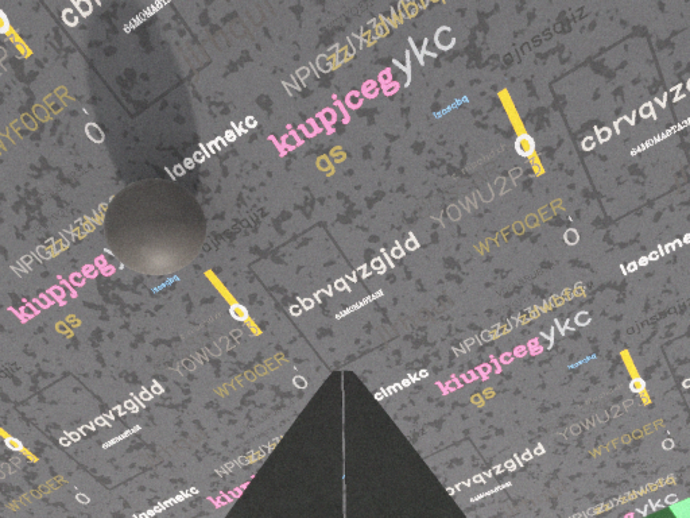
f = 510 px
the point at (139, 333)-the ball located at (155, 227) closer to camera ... The ball located at (155, 227)
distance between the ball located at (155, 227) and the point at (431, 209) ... 127 mm
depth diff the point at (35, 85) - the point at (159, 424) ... -78 mm
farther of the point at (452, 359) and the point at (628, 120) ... The point at (452, 359)
